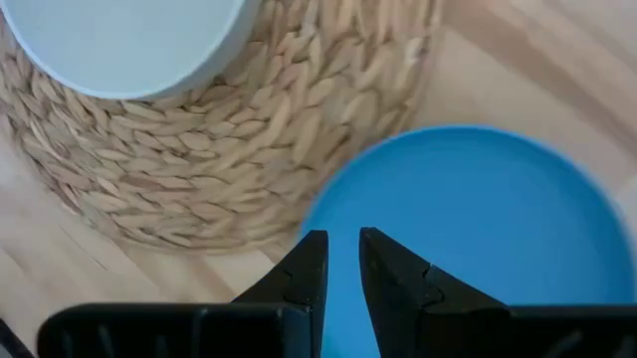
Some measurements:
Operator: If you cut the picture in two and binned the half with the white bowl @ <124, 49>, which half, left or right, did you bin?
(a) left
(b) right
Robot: a
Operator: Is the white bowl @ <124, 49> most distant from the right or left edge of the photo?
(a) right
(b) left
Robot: a
